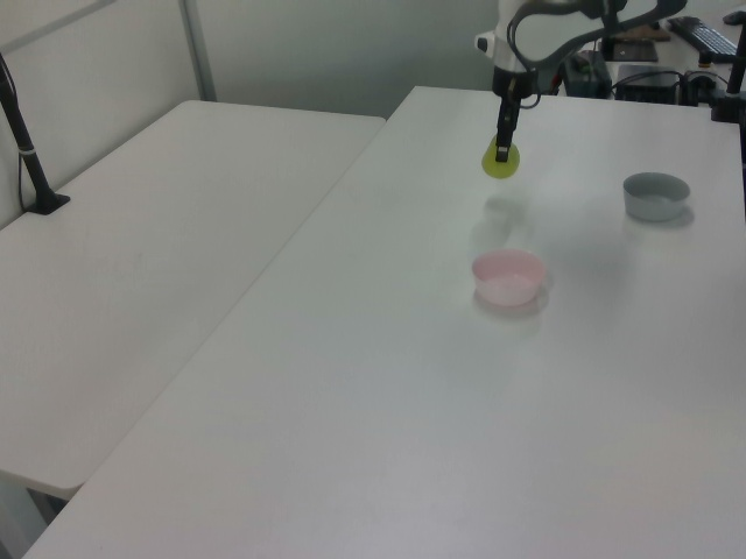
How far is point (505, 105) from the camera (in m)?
1.252
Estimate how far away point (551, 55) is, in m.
1.051
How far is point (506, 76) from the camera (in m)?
1.219
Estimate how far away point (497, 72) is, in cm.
123.4
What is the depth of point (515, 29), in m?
1.068
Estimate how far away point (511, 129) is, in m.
1.246
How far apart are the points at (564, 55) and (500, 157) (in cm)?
28.9
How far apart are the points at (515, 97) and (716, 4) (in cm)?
36.7
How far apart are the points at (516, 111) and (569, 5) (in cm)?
27.4
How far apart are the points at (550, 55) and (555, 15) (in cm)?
5.6
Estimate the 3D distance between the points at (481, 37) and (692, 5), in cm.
39.0
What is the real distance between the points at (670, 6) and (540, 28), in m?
0.178
